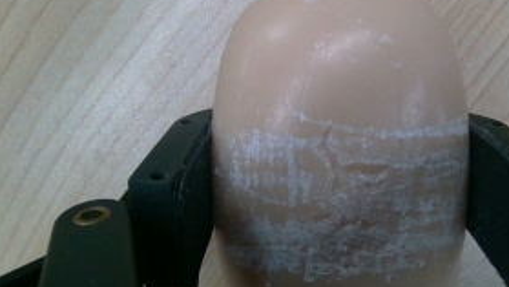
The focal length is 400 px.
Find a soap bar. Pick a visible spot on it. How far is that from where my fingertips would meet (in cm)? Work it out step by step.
Where the fingertips would meet: pixel (331, 140), depth ≈ 11.2 cm
Soap bar: pixel (340, 116), depth ≈ 6.4 cm
Ahead = object depth - fingertip depth = 6.4 - 11.2 = -4.8 cm
Right of the fingertips ≈ -0.3 cm
Down from the fingertips ≈ -0.5 cm
Straight-line distance = √(ahead² + right² + down²) = √((-4.8)² + (-0.3)² + (-0.5)²) = 4.8 cm
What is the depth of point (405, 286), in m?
0.071
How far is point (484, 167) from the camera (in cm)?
7.6
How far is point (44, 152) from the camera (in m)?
0.120
